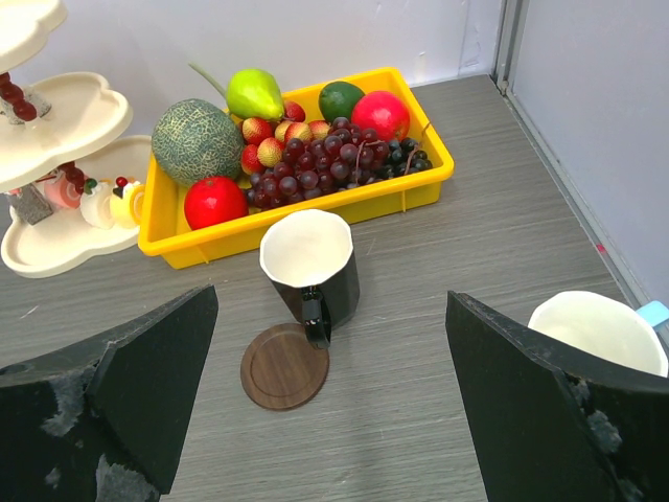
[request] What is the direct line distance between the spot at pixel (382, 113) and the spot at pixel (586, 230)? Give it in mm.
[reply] 291 mm
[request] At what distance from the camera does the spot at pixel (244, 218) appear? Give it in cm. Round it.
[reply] 46 cm
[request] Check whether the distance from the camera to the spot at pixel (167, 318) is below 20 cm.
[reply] yes
